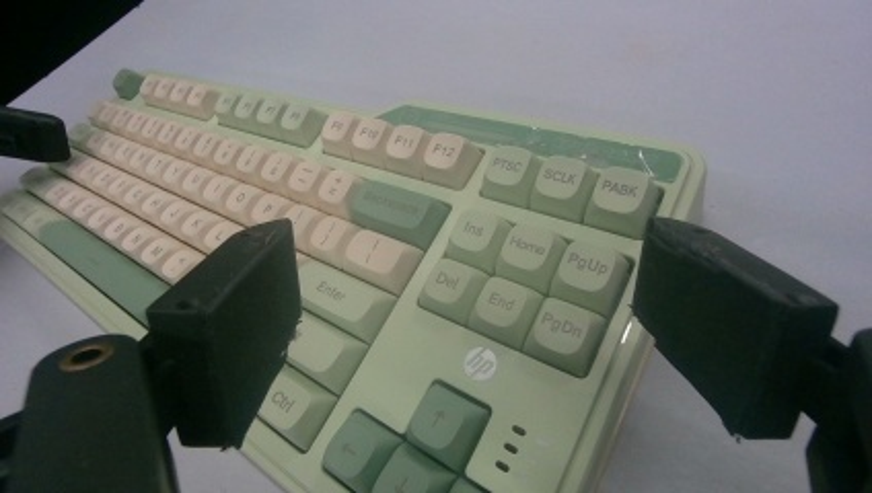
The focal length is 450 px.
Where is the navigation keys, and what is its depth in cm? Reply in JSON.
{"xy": [521, 278], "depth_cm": 13.7}
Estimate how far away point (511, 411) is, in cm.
12.2
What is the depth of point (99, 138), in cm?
27.4
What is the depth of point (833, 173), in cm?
15.9
